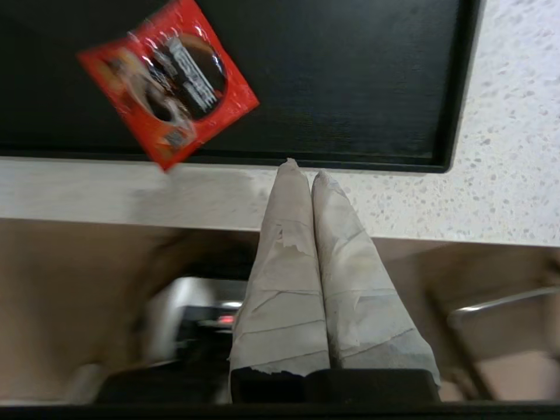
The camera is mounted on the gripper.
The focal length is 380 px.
As seen in the photo, which lies farther from the camera: point [74, 130] or point [61, 251]?
Options: point [74, 130] | point [61, 251]
point [61, 251]

Depth of point [354, 90] from the viewer?
Options: 340 millimeters | 198 millimeters
198 millimeters

What depth would a depth sensor at the camera report for point [255, 96]?
Options: 549 millimeters | 122 millimeters | 201 millimeters | 333 millimeters
201 millimeters

